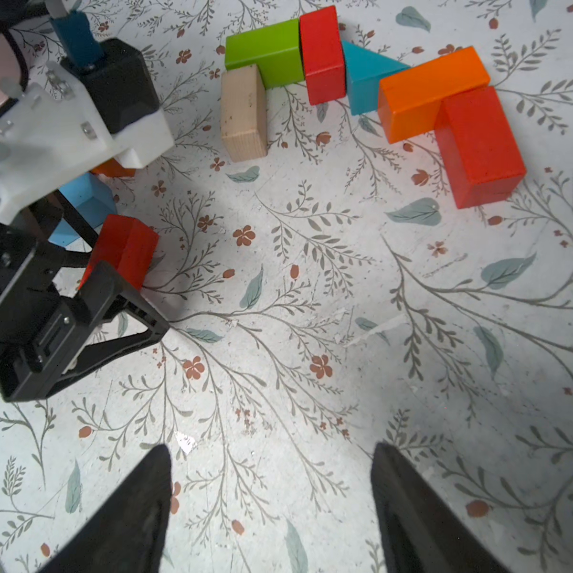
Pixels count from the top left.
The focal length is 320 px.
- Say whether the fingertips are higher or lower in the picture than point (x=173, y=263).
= lower
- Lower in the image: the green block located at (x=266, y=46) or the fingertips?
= the fingertips
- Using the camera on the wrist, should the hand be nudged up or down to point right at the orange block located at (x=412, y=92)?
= up
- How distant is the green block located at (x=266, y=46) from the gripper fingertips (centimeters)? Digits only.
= 26.9
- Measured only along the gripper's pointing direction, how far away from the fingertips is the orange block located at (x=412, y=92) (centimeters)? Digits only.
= 17.4
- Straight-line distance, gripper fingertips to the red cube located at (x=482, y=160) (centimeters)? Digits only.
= 18.8
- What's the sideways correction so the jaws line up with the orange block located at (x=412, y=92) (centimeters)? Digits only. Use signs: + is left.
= -8.6
